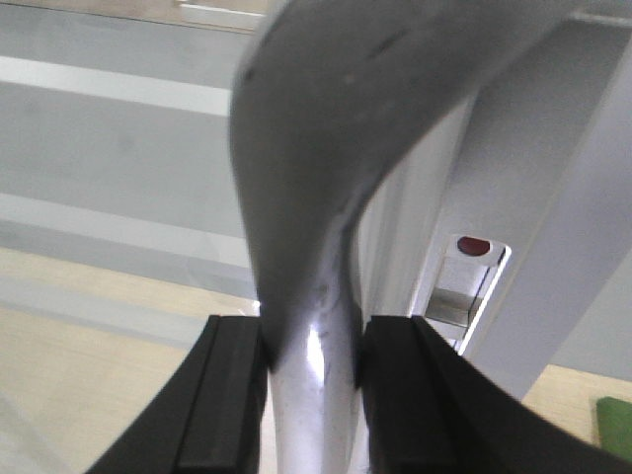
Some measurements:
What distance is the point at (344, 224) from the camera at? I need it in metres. 0.07 metres
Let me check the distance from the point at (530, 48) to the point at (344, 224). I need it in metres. 0.11 metres
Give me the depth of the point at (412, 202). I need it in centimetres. 19 centimetres
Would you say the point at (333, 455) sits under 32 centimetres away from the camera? yes
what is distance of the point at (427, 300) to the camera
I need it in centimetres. 23 centimetres
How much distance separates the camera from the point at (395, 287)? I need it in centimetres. 24 centimetres
